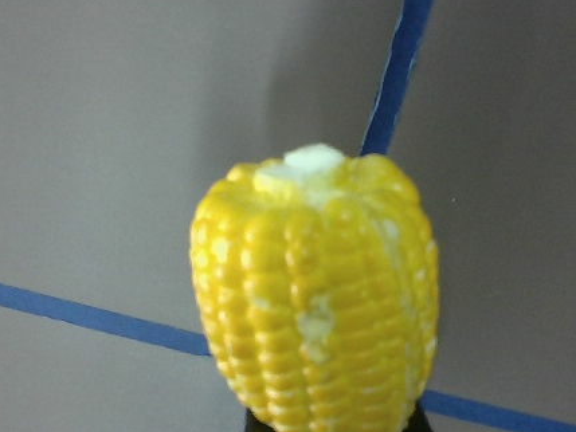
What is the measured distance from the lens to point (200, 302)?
133 millimetres

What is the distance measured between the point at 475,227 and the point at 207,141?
0.107m

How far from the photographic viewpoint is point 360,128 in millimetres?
231

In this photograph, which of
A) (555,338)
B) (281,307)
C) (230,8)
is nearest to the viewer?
(281,307)

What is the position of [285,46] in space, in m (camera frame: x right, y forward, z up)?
(-0.001, 0.224, 0.062)

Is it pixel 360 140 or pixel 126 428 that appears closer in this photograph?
pixel 360 140

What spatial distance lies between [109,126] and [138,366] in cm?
10.2

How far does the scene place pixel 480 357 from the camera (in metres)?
0.254

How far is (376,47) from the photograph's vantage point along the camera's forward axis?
0.222 metres

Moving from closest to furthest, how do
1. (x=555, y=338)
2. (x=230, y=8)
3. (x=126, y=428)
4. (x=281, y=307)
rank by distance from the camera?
(x=281, y=307), (x=230, y=8), (x=555, y=338), (x=126, y=428)

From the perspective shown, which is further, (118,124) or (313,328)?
(118,124)

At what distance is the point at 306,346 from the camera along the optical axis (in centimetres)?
12.3

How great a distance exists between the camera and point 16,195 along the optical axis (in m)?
0.245

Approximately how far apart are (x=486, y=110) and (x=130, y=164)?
0.442ft

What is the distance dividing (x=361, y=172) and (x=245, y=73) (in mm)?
105

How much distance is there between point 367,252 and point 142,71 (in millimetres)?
141

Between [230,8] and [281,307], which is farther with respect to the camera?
[230,8]

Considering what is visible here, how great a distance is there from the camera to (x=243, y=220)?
125 mm

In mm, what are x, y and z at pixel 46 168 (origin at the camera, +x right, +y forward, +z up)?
(-94, 241, 19)

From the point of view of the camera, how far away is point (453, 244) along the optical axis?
0.792ft

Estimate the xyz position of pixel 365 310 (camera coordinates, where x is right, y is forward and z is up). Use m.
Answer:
(0.015, 0.123, -0.018)

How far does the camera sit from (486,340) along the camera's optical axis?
0.251 m

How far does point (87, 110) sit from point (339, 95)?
0.095 metres
